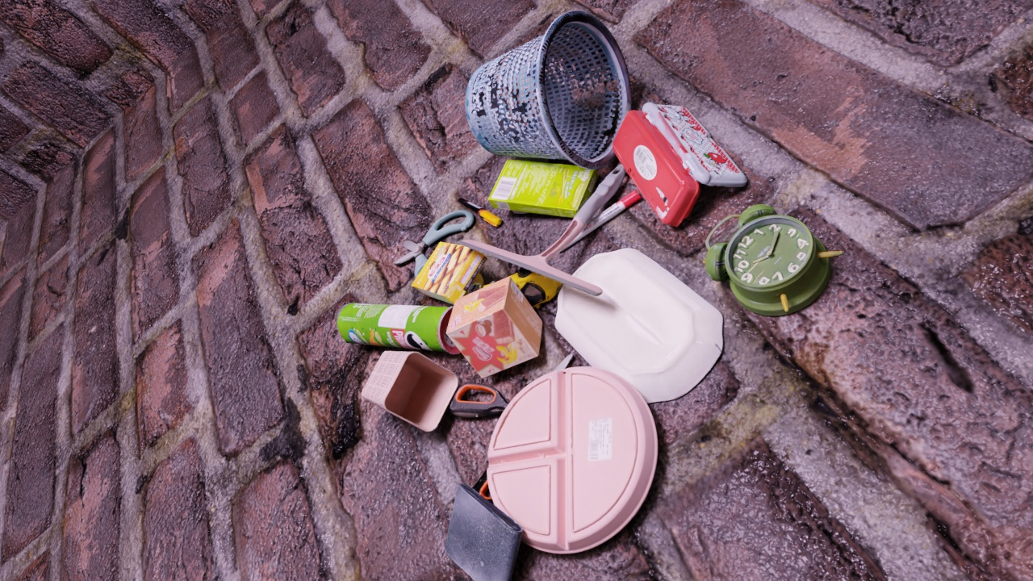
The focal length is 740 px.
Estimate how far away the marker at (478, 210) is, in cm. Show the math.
Edges: (457, 199), (501, 225)
Actual size parallel to the image plane ≈ 8.6 cm
Size in pixels = √((501 − 457)² + (225 − 199)²) = 51 px
Distance = focal length × actual size ÷ size in pixels = 740 × 8.6 ÷ 51 = 124.8 cm
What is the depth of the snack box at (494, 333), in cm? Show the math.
Edges: (455, 346), (534, 310)
Actual size parallel to the image plane ≈ 12.0 cm
Size in pixels = √((534 − 455)² + (346 − 310)²) = 87 px
Distance = focal length × actual size ÷ size in pixels = 740 × 12.0 ÷ 87 = 102.1 cm
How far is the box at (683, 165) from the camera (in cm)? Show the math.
Edges: (626, 114), (691, 210)
Actual size parallel to the image plane ≈ 16.6 cm
Size in pixels = √((691 − 626)² + (210 − 114)²) = 116 px
Distance = focal length × actual size ÷ size in pixels = 740 × 16.6 ÷ 116 = 105.9 cm
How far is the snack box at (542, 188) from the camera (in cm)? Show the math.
Edges: (495, 183), (590, 193)
Actual size parallel to the image plane ≈ 15.0 cm
Size in pixels = √((590 − 495)² + (193 − 183)²) = 96 px
Distance = focal length × actual size ÷ size in pixels = 740 × 15.0 ÷ 96 = 115.6 cm
